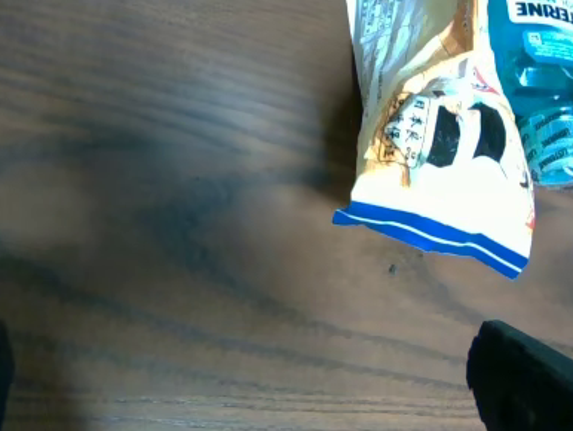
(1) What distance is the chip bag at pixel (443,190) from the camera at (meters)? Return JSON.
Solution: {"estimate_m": 0.178}
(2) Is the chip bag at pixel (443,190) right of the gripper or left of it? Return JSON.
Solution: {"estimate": "right"}
